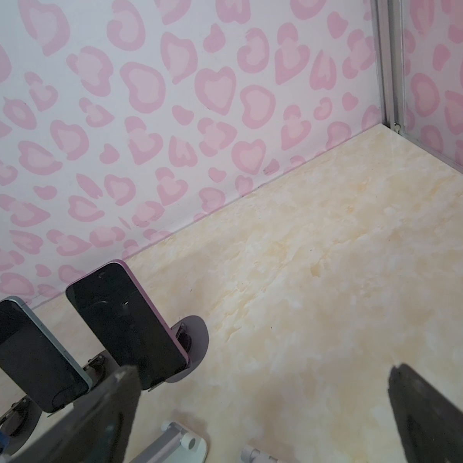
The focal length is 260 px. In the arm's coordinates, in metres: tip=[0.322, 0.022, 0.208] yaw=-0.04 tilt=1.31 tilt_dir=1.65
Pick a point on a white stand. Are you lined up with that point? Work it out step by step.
White stand: at (180, 446)
Where the gripper would land, going straight down: (356, 462)
Error right in the picture ≈ -0.169 m
Error up in the picture ≈ 0.019 m
Picture right, in the arm's axes = (cos(yaw), sin(yaw)) = (cos(-0.04), sin(-0.04)) = (0.999, -0.040)
Picture up, in the arm's axes = (-sin(yaw), cos(yaw)) = (0.040, 0.999)
Move = error right × picture right + error up × picture up = -0.169 × (0.999, -0.040) + 0.019 × (0.040, 0.999) = (-0.168, 0.026) m
New position = tip + move = (0.322, 0.022) + (-0.168, 0.026) = (0.154, 0.048) m
Length of the move = √((-0.168)² + 0.026²) = 0.170 m
Lined up (within 0.02 m)? 0.170 ≥ 0.02, so no
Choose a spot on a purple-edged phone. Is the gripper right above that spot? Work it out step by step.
Purple-edged phone: at (110, 301)
Where the gripper would land, going straight down: (356, 462)
Error right in the picture ≈ -0.205 m
Error up in the picture ≈ 0.124 m
Picture right, in the arm's axes = (cos(yaw), sin(yaw)) = (cos(-0.04), sin(-0.04)) = (0.999, -0.040)
Picture up, in the arm's axes = (-sin(yaw), cos(yaw)) = (0.040, 0.999)
Move = error right × picture right + error up × picture up = -0.205 × (0.999, -0.040) + 0.124 × (0.040, 0.999) = (-0.200, 0.132) m
New position = tip + move = (0.322, 0.022) + (-0.200, 0.132) = (0.122, 0.154) m
Length of the move = √((-0.200)² + 0.132²) = 0.240 m
Lined up (within 0.02 m)? 0.240 ≥ 0.02, so no
